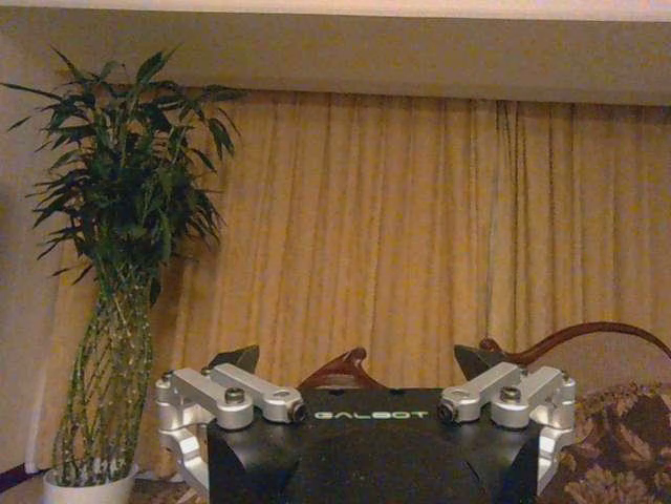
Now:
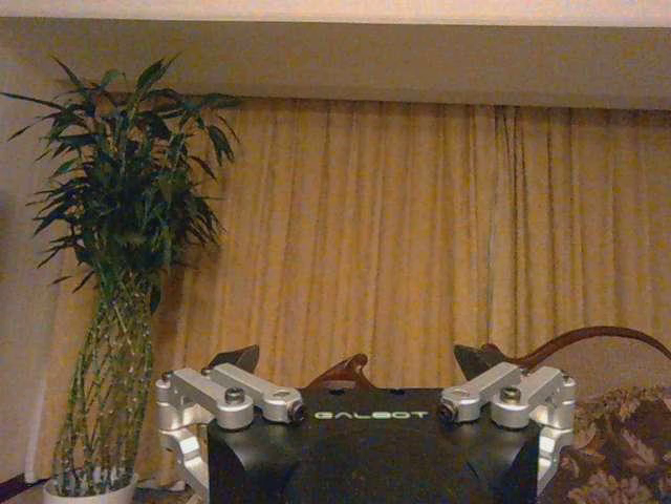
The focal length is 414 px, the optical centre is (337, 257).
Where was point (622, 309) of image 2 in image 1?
[620, 305]
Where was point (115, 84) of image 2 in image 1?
[115, 75]
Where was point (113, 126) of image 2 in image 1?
[113, 118]
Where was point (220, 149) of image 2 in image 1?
[221, 142]
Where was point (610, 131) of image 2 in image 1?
[612, 127]
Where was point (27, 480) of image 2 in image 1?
[28, 470]
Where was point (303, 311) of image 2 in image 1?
[303, 305]
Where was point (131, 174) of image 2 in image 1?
[131, 167]
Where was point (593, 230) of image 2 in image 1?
[594, 226]
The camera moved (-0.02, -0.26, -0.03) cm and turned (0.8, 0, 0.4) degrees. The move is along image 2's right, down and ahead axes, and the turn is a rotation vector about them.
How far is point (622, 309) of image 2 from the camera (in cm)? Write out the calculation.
Match in image 1: (620, 305)
Lens distortion: small
Without the rotation = (620, 305) rotated by (-0.8, 0, -0.4) degrees = (621, 309)
Shift in x = 621 − 622 = -1 px, too small to triangulate
Depth ≈ 226.3 cm
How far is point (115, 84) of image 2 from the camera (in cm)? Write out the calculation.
Match in image 1: (115, 75)
Lens distortion: small
Without the rotation = (115, 75) rotated by (-0.8, 0, -0.4) degrees = (115, 83)
Shift in y = 83 − 84 = -1 px, too small to triangulate
Depth ≈ 227.8 cm
